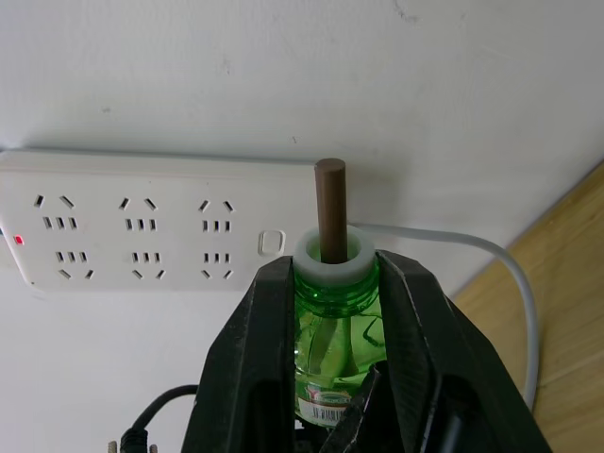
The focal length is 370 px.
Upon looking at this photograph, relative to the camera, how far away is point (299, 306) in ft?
0.311

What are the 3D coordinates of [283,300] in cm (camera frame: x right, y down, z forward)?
(-0.4, 1.5, 7.6)

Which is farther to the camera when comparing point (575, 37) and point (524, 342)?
point (524, 342)

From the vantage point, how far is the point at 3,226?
0.184m

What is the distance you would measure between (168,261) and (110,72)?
4.10 inches

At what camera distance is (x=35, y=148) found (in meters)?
0.190

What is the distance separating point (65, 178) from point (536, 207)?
0.308 meters

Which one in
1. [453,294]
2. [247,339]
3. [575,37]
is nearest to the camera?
[247,339]

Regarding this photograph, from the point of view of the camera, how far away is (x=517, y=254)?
300 mm

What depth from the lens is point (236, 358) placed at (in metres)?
0.065

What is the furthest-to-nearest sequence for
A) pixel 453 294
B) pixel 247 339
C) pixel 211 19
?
pixel 453 294
pixel 211 19
pixel 247 339

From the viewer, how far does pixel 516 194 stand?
0.871 feet

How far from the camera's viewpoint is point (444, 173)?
241mm

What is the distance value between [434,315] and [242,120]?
0.498ft

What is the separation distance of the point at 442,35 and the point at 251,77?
0.300ft

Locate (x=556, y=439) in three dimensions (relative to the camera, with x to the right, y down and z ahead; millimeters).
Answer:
(174, 145, 253)

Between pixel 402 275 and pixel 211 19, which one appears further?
pixel 211 19

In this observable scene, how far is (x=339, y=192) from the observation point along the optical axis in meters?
0.084

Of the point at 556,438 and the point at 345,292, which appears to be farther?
the point at 556,438

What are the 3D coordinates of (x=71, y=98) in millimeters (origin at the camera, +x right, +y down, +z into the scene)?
(-109, -60, 169)

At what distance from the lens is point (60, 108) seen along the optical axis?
0.173 meters

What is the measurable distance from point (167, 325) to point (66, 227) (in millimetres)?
165

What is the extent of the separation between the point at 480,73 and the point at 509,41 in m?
0.018
